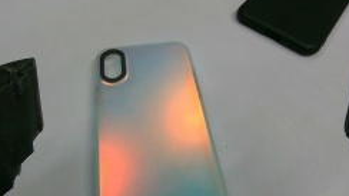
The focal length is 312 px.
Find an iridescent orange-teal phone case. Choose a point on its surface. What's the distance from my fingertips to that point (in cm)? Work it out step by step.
Where the fingertips would meet: at (191, 81), depth ≈ 11.4 cm
Iridescent orange-teal phone case: at (157, 139), depth ≈ 19.9 cm
Ahead = object depth − fingertip depth = 19.9 − 11.4 = 8.5 cm
Right of the fingertips ≈ -1.4 cm
Down from the fingertips ≈ 4.3 cm
Straight-line distance = √(ahead² + right² + down²) = √(8.5² + (-1.4)² + 4.3²) = 9.6 cm
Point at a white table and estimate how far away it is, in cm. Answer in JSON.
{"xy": [5, 10], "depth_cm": 28.3}
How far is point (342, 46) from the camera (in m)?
0.269
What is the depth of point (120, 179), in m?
0.181
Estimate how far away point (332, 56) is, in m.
0.261
